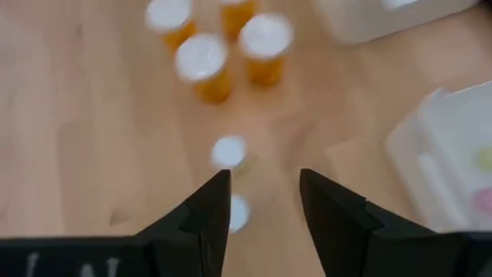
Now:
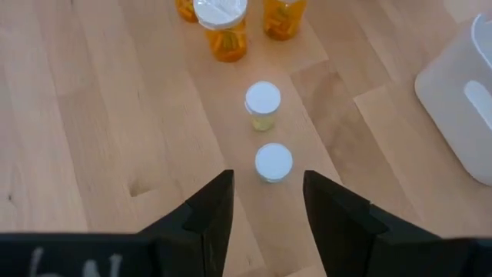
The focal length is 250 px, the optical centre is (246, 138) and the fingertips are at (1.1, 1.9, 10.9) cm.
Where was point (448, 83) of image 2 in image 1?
[409, 150]
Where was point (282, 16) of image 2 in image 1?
[260, 70]
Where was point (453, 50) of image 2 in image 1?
[411, 122]
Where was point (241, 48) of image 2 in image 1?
[224, 93]
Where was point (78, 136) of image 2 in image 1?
[70, 163]
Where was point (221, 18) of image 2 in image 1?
[202, 71]
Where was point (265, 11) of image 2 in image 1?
[246, 62]
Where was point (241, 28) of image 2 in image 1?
[222, 78]
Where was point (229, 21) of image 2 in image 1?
[208, 75]
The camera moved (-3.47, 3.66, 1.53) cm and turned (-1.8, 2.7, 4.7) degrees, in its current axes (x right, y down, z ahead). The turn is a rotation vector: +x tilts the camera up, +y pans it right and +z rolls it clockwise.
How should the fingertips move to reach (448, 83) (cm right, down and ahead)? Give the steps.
Match in image 1: (409, 150)
Lens distortion: small
Corrected for the turn = (409, 150) rotated by (1.8, -2.7, -4.7) degrees = (393, 129)
Disparity in x = 393 - 448 = -55 px
Pixels from centre = 393 - 246 = 147 px
Depth = (focal length * move right - pixels from centre * move ahead) / disparity = (250 * (-3.47) - 147 * 1.53) / (-55) = (-867.5 - 224.91) / (-55) = -1092.41 / (-55) = 19.9 cm
Right of the camera ≈ 16.3 cm
Down from the camera ≈ -4.4 cm
Offset = (right, down, depth) - fingertips = (16.3, -4.4, 19.9) - (1.1, 1.9, 10.9) = (15.2, -6.3, 9.0) cm
Is that point where the fingertips would close? no
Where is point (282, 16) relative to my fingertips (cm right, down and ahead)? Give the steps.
Match in image 1: (260, 70)
Lens distortion: small
Corrected for the turn = (260, 70) rotated by (1.8, -2.7, -4.7) degrees = (242, 61)
Disparity in y = 61 - 16 = 45 px
Pixels from centre = 61 - 138 = -77 px
Depth = (focal length * move down - pixels from centre * move ahead) / disparity = (250 * 3.66 - (-77) * 1.53) / 45 = (915 - (-117.81)) / 45 = 1032.81 / 45 = 23.0 cm
Right of the camera = (x - centre x) * depth / focal length = (282 - 246) * 23.0 / 250 = 3.3 cm
Down from the camera = (y - centre y) * depth / focal length = (16 - 138) * 23.0 / 250 = -11.2 cm
Offset = (right, down, depth) - fingertips = (3.3, -11.2, 23.0) - (1.1, 1.9, 10.9) = (2.2, -13.1, 12.1) cm
Is that point where the fingertips would close? no
